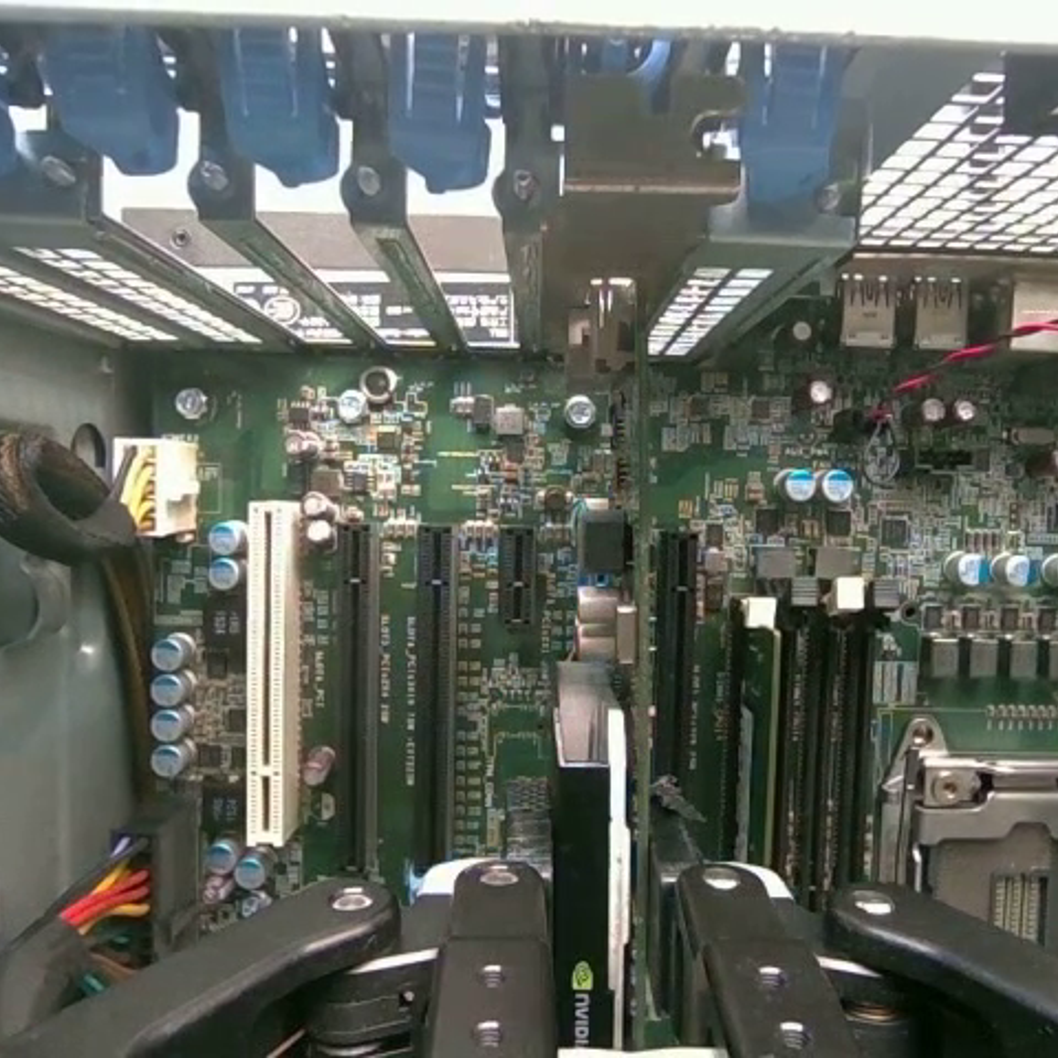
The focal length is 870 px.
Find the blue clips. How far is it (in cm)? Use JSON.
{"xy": [270, 91], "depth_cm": 9.9}
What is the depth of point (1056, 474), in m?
0.227
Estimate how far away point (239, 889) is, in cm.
22.5
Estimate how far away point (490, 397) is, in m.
0.224
